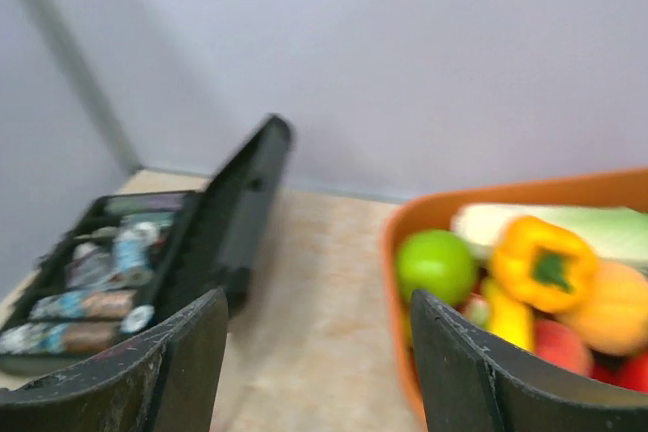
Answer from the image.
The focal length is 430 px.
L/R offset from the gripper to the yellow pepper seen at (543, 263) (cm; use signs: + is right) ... 17.3
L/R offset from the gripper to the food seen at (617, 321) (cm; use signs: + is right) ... 23.5
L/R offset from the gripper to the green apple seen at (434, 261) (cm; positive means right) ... 10.0
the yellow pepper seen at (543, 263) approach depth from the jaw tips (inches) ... 4.9
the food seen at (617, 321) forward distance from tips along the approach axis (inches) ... 3.5
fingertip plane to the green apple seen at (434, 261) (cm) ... 16.0
